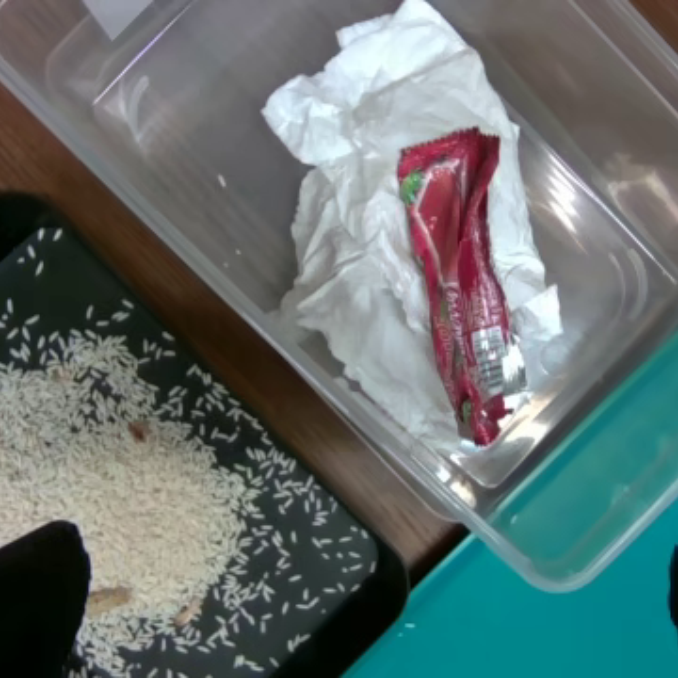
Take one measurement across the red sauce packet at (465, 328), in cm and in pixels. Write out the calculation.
True size ≈ 13.5 cm
Endpoints: (446, 138), (477, 443)
Size in pixels = √((477 - 446)² + (443 - 138)²) = 307 px
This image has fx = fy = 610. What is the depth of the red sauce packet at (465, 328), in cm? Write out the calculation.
Depth = focal length · true size / size in pixels = 610 · 13.5 / 307 = 26.8 cm
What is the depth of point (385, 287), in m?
0.274
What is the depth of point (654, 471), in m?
0.251
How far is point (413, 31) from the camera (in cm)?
30.3
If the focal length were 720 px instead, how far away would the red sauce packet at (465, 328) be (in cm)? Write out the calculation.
Depth = focal length · true size / size in pixels = 720 · 13.5 / 307 = 31.7 cm
